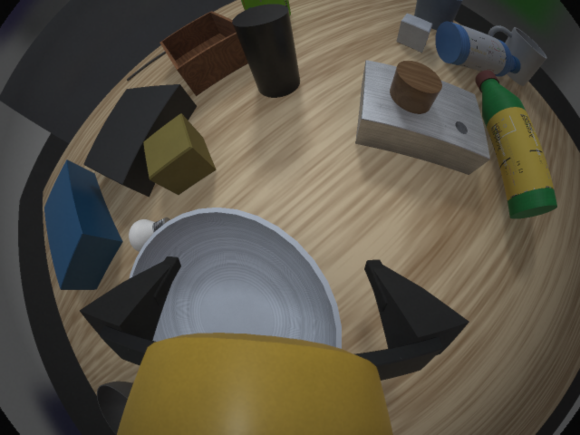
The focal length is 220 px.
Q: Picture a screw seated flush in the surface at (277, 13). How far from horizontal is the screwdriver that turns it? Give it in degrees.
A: 89°
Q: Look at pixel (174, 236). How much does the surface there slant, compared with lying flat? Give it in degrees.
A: 66°
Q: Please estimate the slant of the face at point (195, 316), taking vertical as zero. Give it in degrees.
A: 85°
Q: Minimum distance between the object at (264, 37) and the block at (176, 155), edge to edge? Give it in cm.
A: 7.5 centimeters
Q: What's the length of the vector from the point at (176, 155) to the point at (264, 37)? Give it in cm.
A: 11.3 centimeters
